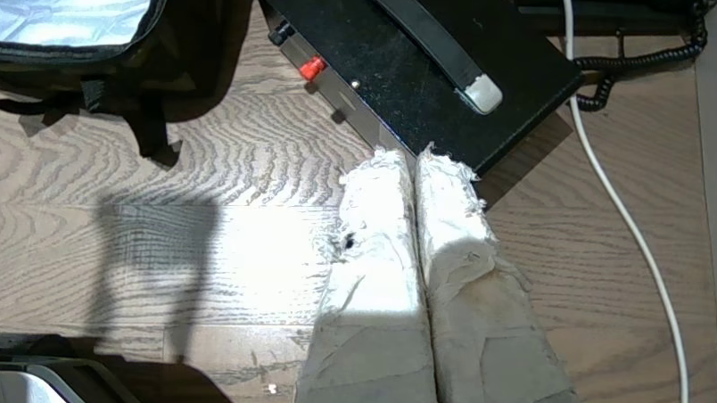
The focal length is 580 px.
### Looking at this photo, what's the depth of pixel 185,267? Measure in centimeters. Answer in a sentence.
Pixel 185,267 sits about 64.5 cm away.

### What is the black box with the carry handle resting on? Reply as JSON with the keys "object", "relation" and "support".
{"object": "black box", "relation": "on", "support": "floor"}

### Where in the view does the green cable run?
The cable is white, not green, and it runs down the right side of the view.

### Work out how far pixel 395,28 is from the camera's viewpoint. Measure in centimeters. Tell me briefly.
Depth: 53.5 cm.

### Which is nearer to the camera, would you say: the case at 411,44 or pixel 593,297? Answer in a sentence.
I'd say the case at 411,44.

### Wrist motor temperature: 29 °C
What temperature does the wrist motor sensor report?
29 °C

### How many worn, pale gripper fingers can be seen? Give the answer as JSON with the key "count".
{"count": 2}

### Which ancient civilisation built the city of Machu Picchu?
Machu Picchu was built by the Inca, in the fifteenth century.

